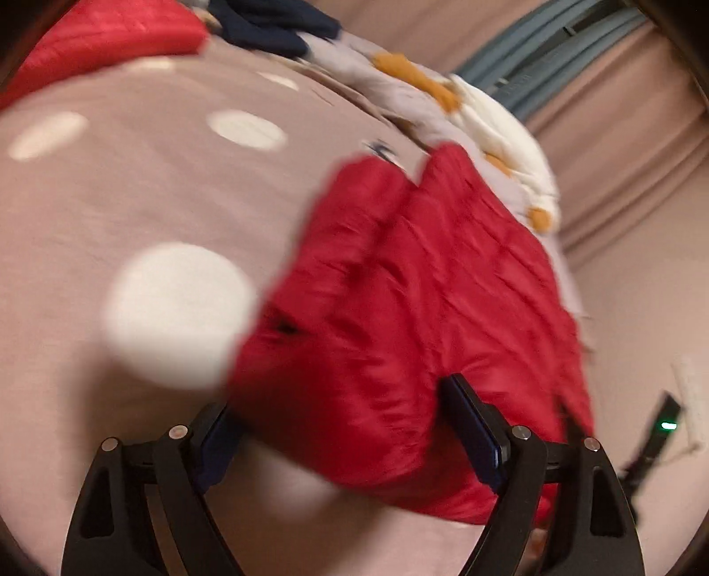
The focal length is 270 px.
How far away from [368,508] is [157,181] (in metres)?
0.200

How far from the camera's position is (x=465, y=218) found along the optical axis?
0.170m

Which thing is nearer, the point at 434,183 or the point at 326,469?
the point at 326,469

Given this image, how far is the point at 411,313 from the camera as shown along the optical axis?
105 mm

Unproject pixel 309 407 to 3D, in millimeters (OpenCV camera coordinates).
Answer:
(-14, 32, 80)

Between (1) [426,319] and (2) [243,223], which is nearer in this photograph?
(1) [426,319]

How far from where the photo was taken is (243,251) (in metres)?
0.127

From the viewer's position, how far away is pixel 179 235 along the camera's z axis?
0.108 meters

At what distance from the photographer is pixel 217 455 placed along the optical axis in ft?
0.215

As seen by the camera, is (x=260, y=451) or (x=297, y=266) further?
(x=297, y=266)

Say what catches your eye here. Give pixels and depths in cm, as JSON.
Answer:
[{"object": "red sleeve", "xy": [399, 283], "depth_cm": 10.9}]

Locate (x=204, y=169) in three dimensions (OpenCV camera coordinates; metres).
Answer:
(-0.092, -0.082, 0.133)

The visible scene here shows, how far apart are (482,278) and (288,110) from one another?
0.829 ft

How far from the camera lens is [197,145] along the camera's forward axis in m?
0.137

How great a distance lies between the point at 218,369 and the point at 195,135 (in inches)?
6.35

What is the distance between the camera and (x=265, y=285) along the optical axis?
0.126 metres

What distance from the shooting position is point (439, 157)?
17.3 centimetres
